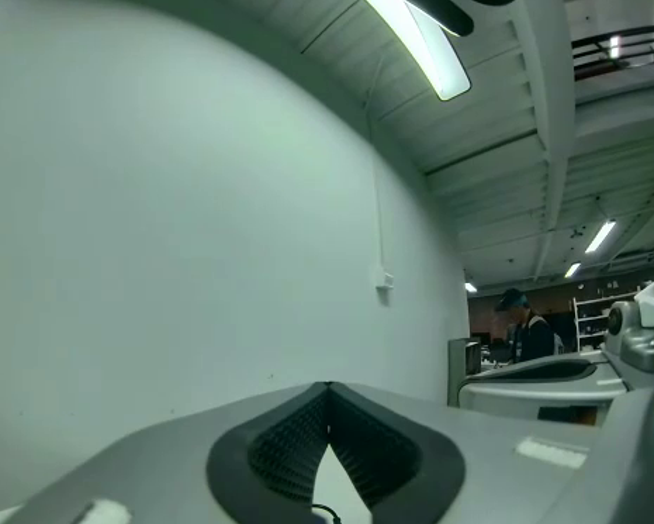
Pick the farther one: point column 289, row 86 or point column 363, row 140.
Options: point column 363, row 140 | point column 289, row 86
point column 363, row 140

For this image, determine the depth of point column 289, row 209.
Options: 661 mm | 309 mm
661 mm

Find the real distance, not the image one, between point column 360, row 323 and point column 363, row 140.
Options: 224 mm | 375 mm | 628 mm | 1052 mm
1052 mm

